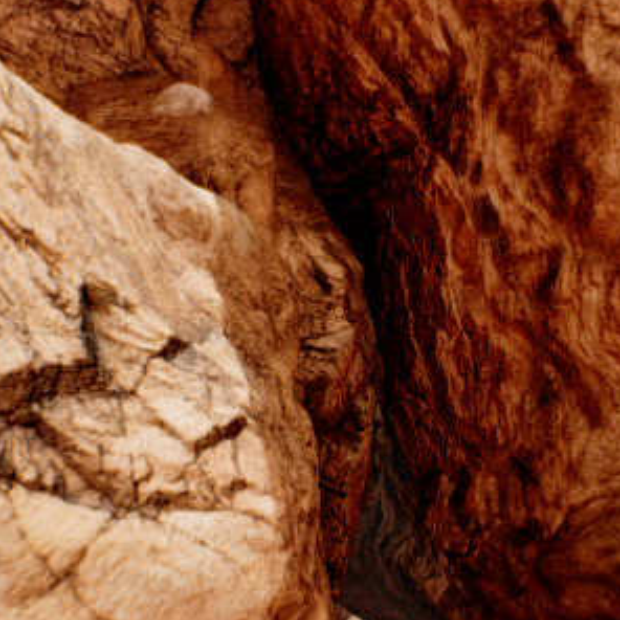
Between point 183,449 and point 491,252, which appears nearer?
point 183,449

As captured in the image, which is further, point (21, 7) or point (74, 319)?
point (21, 7)

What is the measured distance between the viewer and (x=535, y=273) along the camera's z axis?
1304 centimetres

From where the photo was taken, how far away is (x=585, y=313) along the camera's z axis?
12002 millimetres

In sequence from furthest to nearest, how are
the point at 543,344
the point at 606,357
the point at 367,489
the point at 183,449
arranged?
the point at 367,489 > the point at 543,344 > the point at 606,357 > the point at 183,449

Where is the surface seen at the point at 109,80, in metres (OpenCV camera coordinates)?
(-4.18, -4.95, 15.73)

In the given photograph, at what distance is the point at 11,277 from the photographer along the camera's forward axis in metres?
6.03

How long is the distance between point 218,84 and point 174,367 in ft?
43.7

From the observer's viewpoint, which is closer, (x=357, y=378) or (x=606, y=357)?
(x=606, y=357)

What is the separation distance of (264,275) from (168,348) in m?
5.58

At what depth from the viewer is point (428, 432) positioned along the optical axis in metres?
16.7

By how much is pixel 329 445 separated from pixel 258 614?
9.96m

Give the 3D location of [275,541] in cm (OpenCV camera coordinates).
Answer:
(-29, 227, 658)

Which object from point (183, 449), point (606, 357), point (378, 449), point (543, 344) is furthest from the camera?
point (378, 449)

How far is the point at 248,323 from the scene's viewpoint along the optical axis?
11.0 m

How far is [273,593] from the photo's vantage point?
632cm

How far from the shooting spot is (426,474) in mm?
17197

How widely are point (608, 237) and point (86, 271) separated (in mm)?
8783

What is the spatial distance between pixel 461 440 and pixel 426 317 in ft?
10.1

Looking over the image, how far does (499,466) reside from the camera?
14406 mm

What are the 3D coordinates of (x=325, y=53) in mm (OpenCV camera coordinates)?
(552, -6592, 17788)

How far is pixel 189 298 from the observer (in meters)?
8.80

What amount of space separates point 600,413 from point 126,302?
9.21 metres
